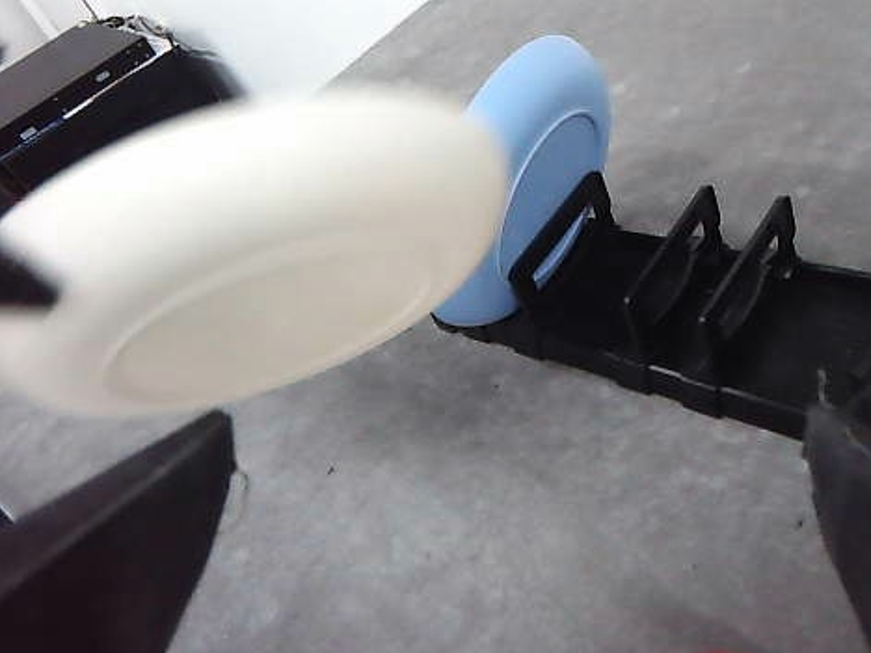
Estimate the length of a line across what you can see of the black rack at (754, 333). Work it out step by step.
True size ≈ 13.1 cm
Edge pixels: (679, 402), (706, 186)
Size in the image = √((706 - 679)² + (402 - 186)²) = 218 px
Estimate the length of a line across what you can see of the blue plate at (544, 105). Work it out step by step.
True size ≈ 17.5 cm
Edge pixels: (509, 312), (552, 36)
Size in the image = √((552 - 509)² + (312 - 36)²) = 279 px
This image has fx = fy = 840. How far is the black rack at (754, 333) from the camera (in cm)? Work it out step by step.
Distance from the camera = focal length × true size / size in the image = 840 × 13.1 / 218 = 50.5 cm
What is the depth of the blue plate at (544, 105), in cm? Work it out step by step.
Distance from the camera = focal length × true size / size in the image = 840 × 17.5 / 279 = 52.7 cm
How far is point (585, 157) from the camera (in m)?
0.55
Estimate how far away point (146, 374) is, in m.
0.30
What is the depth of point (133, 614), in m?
0.09
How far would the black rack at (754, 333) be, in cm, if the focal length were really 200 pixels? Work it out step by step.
Distance from the camera = focal length × true size / size in the image = 200 × 13.1 / 218 = 12.0 cm
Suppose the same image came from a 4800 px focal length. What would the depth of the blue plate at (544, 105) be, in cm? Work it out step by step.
Distance from the camera = focal length × true size / size in the image = 4800 × 17.5 / 279 = 301.1 cm
